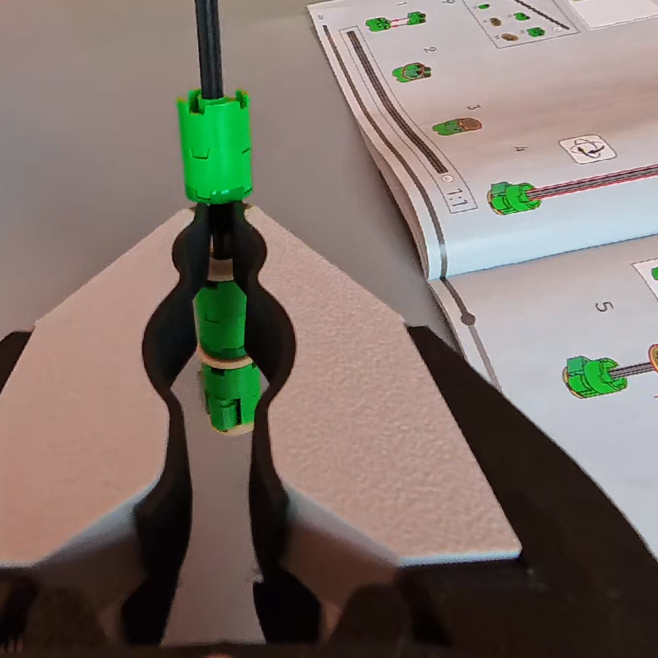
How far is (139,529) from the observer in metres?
0.069

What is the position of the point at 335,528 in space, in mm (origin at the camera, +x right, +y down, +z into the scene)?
(-1, 21, 71)

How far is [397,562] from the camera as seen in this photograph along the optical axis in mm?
69

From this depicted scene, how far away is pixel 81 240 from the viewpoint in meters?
0.246

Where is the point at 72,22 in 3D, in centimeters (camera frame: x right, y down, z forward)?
(-15.4, -18.1, 32.5)

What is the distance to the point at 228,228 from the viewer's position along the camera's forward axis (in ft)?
0.449

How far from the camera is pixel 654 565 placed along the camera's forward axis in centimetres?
7.4

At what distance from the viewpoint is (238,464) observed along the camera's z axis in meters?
0.204

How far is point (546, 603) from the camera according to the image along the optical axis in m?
0.068

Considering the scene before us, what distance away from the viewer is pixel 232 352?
5.93 inches

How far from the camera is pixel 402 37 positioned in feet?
1.045
